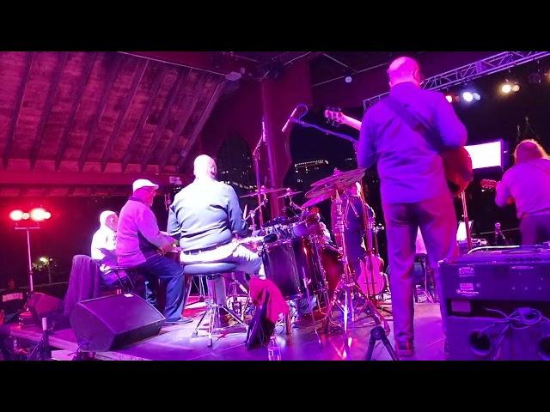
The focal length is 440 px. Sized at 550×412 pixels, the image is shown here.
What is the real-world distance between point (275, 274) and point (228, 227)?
60 centimetres

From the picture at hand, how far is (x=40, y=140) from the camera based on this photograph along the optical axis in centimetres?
873

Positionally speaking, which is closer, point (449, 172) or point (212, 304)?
point (449, 172)

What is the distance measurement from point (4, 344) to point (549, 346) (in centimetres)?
452

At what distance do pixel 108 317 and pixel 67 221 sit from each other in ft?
27.2

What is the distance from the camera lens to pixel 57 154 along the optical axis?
913 centimetres

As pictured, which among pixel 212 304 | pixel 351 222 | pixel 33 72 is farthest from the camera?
pixel 33 72

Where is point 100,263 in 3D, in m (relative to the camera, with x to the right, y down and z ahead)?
(-2.38, 0.78, 5.98)

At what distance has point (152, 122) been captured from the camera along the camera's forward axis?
970cm

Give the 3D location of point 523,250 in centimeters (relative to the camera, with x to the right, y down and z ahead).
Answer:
(144, 26, 254)

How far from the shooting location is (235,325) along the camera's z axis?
436cm

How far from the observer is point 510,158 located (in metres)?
8.66

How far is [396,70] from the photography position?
275 centimetres

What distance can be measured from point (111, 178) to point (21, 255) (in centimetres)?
314

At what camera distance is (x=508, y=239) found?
885 cm

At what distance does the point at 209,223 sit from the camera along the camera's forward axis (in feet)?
12.7

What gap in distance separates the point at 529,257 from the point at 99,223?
10842 millimetres

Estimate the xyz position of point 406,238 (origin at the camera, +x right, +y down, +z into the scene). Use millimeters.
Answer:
(786, 193, 2637)

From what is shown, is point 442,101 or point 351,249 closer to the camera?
point 442,101

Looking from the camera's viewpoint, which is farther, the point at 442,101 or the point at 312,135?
the point at 312,135

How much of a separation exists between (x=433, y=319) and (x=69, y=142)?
812 centimetres

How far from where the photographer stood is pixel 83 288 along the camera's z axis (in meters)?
4.91

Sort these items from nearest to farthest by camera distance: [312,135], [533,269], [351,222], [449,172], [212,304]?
[533,269] < [449,172] < [212,304] < [351,222] < [312,135]
